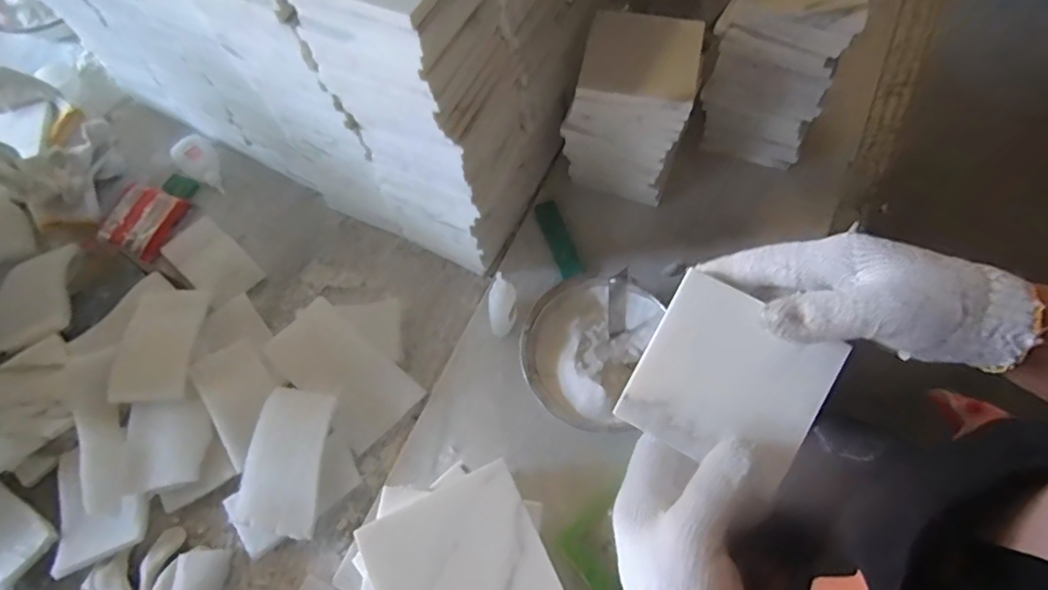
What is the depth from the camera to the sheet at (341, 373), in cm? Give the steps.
Edge pixels: (297, 314), (399, 420)
Actual size across the view: about 14.5 cm
Size in pixels = sqrt((399 - 297)^2 + (420 - 314)^2) = 147 px
Focal length: about 570 px
Depth = focal length * actual size / size in pixels = 570 * 14.5 / 147 = 56.2 cm
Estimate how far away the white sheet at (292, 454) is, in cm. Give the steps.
Edge pixels: (299, 390), (274, 534)
Actual size across the view: about 13.4 cm
Size in pixels = sqrt((299 - 274)^2 + (534 - 390)^2) = 146 px
Depth = focal length * actual size / size in pixels = 570 * 13.4 / 146 = 52.3 cm
